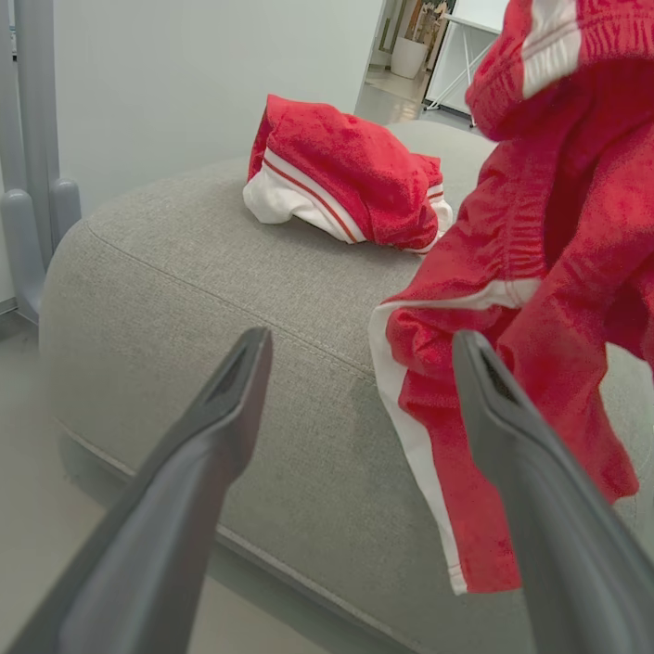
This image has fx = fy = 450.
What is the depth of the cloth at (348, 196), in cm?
34.6
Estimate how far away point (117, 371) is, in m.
0.371
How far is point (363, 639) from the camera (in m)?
0.468
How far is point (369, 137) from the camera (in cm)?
35.0
